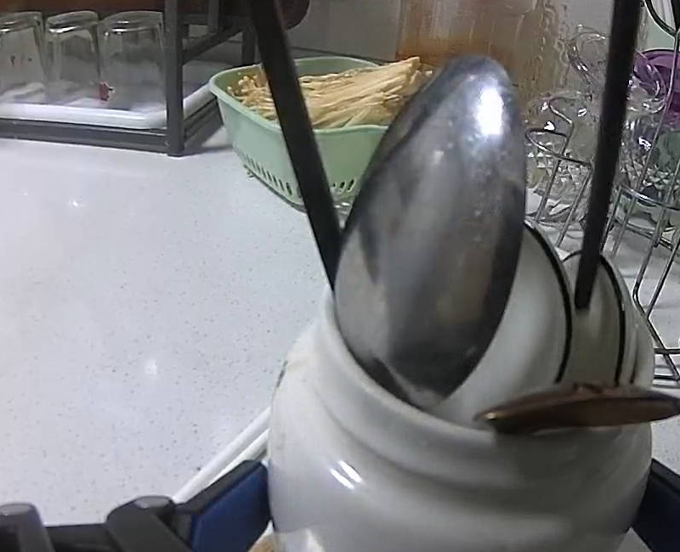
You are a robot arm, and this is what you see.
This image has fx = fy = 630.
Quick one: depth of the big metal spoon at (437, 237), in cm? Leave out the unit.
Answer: 8.0
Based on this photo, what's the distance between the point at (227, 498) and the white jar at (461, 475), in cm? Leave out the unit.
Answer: 4.5
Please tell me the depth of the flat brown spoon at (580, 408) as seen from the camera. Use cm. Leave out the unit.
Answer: 8.1
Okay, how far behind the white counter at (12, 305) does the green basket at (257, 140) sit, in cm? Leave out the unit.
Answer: 7.2
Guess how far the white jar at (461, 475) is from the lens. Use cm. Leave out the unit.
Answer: 8.5
